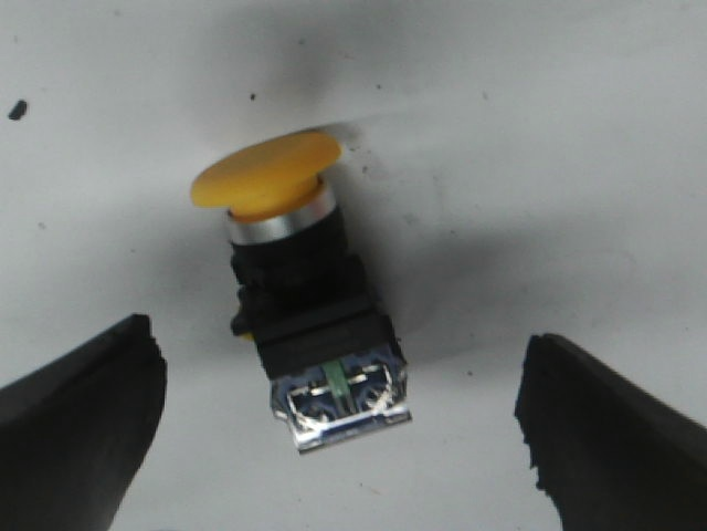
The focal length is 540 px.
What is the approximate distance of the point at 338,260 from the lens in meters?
0.133

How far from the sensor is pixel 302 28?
0.138 metres

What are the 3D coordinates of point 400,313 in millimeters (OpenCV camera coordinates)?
(14, 22, 162)

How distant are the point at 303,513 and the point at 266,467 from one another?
0.071 feet

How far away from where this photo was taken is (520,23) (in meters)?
0.142

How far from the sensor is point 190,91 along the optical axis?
0.140 m

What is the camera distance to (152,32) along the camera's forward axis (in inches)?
5.36

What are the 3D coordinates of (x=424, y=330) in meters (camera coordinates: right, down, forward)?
(0.021, 0.027, 0.164)

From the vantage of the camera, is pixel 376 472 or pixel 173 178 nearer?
pixel 173 178

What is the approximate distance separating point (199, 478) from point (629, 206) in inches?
6.08

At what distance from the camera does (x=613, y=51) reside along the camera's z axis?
14.5 centimetres

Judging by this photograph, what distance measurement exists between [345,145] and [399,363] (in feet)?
0.195

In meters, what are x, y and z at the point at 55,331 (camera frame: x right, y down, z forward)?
(-0.084, 0.025, 0.154)

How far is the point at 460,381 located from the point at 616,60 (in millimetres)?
102

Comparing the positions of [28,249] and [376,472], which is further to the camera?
[376,472]

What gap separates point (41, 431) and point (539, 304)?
0.135 m

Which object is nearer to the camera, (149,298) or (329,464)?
(149,298)

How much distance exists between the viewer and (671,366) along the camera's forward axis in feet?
0.567

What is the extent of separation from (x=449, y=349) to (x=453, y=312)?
0.039 feet

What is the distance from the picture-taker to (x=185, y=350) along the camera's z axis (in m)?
0.160

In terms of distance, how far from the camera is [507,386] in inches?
6.73
